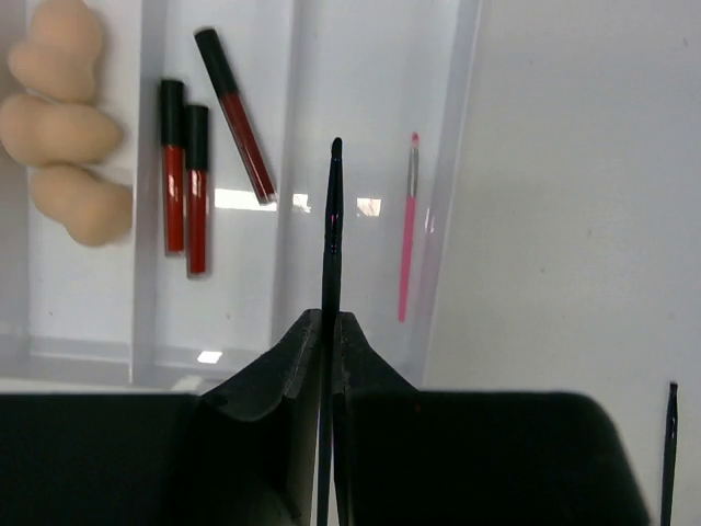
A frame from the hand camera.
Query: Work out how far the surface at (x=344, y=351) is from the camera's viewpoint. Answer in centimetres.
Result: Along the camera's viewing axis, the surface at (x=344, y=351) is 10.1 cm out.
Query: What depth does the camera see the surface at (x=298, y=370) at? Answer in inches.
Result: The surface at (x=298, y=370) appears at a camera distance of 3.5 in.
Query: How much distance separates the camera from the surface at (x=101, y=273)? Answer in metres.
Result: The distance between the lens and the surface at (x=101, y=273) is 0.267 m.
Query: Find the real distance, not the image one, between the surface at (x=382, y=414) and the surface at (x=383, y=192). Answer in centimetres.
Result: Measured point to point, the surface at (x=382, y=414) and the surface at (x=383, y=192) are 24.4 cm apart.
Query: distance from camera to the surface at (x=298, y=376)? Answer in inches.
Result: In this image, the depth of the surface at (x=298, y=376) is roughly 3.4 in.
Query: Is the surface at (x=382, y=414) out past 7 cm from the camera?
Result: no
